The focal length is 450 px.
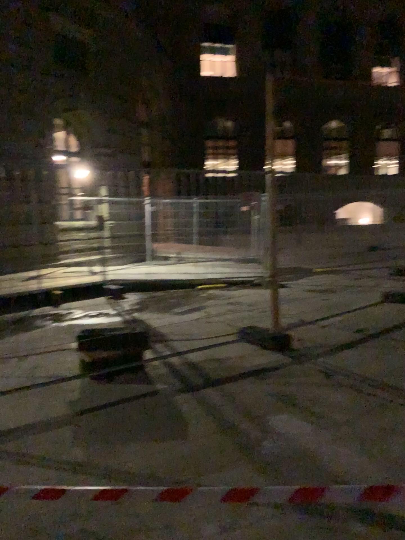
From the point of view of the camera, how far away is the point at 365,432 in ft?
9.85

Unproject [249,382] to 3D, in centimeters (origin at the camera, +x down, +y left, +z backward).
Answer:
(106, -43, -404)

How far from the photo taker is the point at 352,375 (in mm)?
4062

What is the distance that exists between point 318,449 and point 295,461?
222 mm

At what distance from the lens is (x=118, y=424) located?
3273 mm

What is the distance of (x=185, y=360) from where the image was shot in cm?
468

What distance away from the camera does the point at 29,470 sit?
2.67 meters

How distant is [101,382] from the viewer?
4.12 metres

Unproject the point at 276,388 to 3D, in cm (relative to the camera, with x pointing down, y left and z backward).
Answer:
(107, -64, -386)

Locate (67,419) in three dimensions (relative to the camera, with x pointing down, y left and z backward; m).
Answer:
(1.17, 1.01, -3.37)

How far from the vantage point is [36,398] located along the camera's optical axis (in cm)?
379

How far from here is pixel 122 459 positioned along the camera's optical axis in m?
2.78

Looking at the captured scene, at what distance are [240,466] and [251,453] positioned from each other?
0.17m

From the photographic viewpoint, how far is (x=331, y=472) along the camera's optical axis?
255 centimetres

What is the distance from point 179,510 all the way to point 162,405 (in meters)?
1.42
